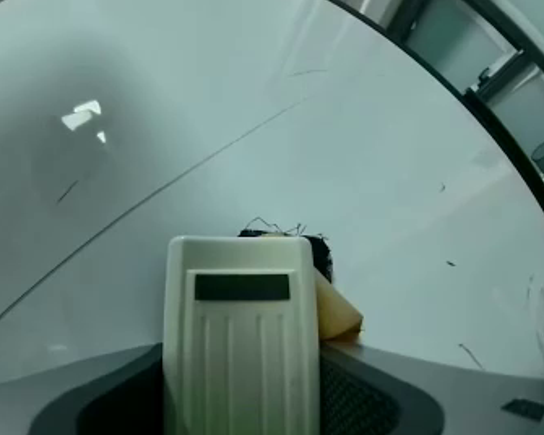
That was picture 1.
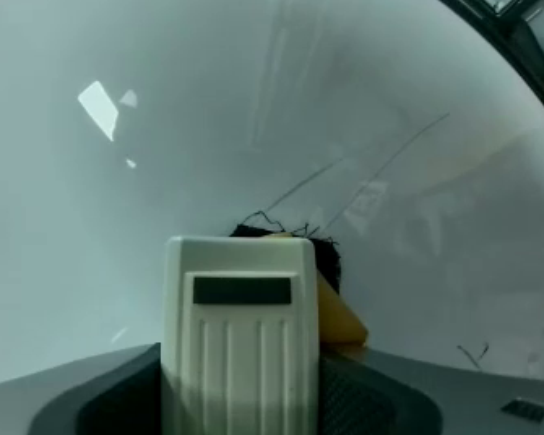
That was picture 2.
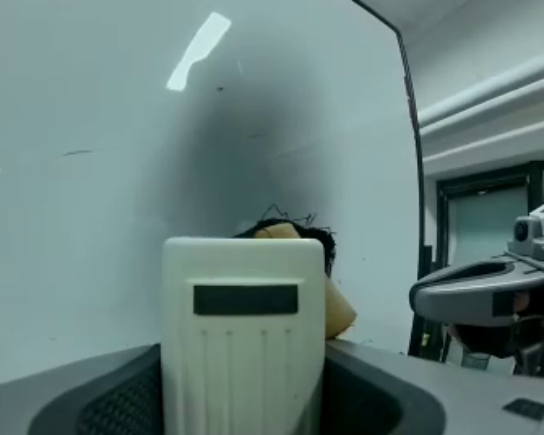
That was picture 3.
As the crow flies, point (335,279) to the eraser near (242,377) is 347 mm.
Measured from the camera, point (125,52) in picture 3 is 240 mm away.
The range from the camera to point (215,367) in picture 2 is 113 mm.
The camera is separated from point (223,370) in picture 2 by 114 mm.
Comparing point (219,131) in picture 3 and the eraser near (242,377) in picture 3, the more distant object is point (219,131) in picture 3.
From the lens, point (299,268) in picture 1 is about 101 mm away.
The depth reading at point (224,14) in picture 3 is 314 mm.
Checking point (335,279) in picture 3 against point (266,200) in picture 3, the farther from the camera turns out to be point (335,279) in picture 3.
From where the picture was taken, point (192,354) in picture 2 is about 113 mm away.
